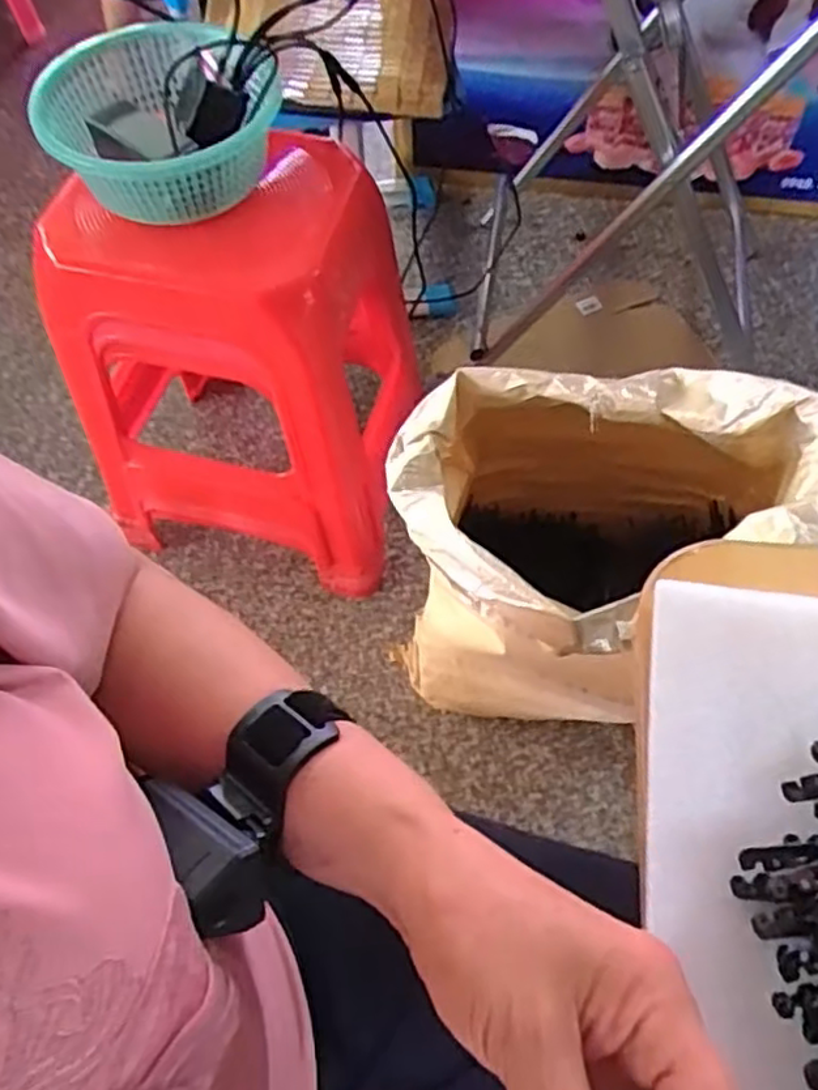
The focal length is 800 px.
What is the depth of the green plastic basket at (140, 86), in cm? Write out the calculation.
Endpoints: (26, 107), (280, 107)
Real span ≈ 26.3 cm
Span in pixels = 280 − 26 = 254 px
Distance from the camera = focal length × real span / span in pixels = 800 × 26.3 / 254 = 82.8 cm
